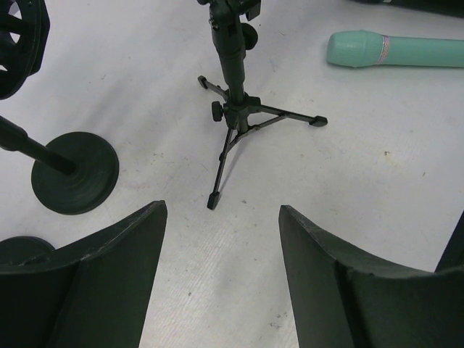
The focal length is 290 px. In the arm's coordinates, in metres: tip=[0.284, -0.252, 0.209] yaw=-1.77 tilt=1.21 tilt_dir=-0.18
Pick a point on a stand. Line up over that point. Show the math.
Stand: pixel (76, 168)
Where the gripper would land: (235, 244)
Error right in the picture ~ -0.200 m
Error up in the picture ~ 0.089 m
Picture right, in the arm's axes = (cos(yaw), sin(yaw)) = (cos(-1.77), sin(-1.77)) = (-0.198, -0.980)
Picture up, in the arm's axes = (-sin(yaw), cos(yaw)) = (0.980, -0.198)
Move = error right * picture right + error up * picture up = -0.200 * (-0.198, -0.980) + 0.089 * (0.980, -0.198) = (0.127, 0.178) m
New position = tip + move = (0.284, -0.252) + (0.127, 0.178) = (0.411, -0.074) m
Length of the move = sqrt(0.127**2 + 0.178**2) = 0.219 m
Lined up to begin with (within 0.02 m)? 0.219 >= 0.02, so no
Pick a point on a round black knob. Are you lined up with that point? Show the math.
Round black knob: pixel (216, 108)
Where the gripper would land: (235, 244)
Error right in the picture ~ -0.020 m
Error up in the picture ~ 0.147 m
Picture right, in the arm's axes = (cos(yaw), sin(yaw)) = (cos(-1.77), sin(-1.77)) = (-0.198, -0.980)
Picture up, in the arm's axes = (-sin(yaw), cos(yaw)) = (0.980, -0.198)
Move = error right * picture right + error up * picture up = -0.020 * (-0.198, -0.980) + 0.147 * (0.980, -0.198) = (0.148, -0.010) m
New position = tip + move = (0.284, -0.252) + (0.148, -0.010) = (0.432, -0.262) m
Length of the move = sqrt(0.148**2 + (-0.010)**2) = 0.148 m
Lined up (within 0.02 m)? 0.148 >= 0.02, so no
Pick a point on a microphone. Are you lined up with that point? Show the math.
Microphone: pixel (351, 48)
Where the gripper would land: (235, 244)
Error right in the picture ~ 0.150 m
Error up in the picture ~ 0.241 m
Picture right, in the arm's axes = (cos(yaw), sin(yaw)) = (cos(-1.77), sin(-1.77)) = (-0.198, -0.980)
Picture up, in the arm's axes = (-sin(yaw), cos(yaw)) = (0.980, -0.198)
Move = error right * picture right + error up * picture up = 0.150 * (-0.198, -0.980) + 0.241 * (0.980, -0.198) = (0.206, -0.195) m
New position = tip + move = (0.284, -0.252) + (0.206, -0.195) = (0.490, -0.447) m
Length of the move = sqrt(0.206**2 + (-0.195)**2) = 0.284 m
Lined up (within 0.02 m)? 0.284 >= 0.02, so no
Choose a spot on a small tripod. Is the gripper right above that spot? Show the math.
Small tripod: pixel (234, 38)
Where the gripper would land: (235, 244)
Error right in the picture ~ 0.005 m
Error up in the picture ~ 0.131 m
Picture right, in the arm's axes = (cos(yaw), sin(yaw)) = (cos(-1.77), sin(-1.77)) = (-0.198, -0.980)
Picture up, in the arm's axes = (-sin(yaw), cos(yaw)) = (0.980, -0.198)
Move = error right * picture right + error up * picture up = 0.005 * (-0.198, -0.980) + 0.131 * (0.980, -0.198) = (0.127, -0.031) m
New position = tip + move = (0.284, -0.252) + (0.127, -0.031) = (0.411, -0.283) m
Length of the move = sqrt(0.127**2 + (-0.031)**2) = 0.131 m
Lined up (within 0.02 m)? 0.131 >= 0.02, so no
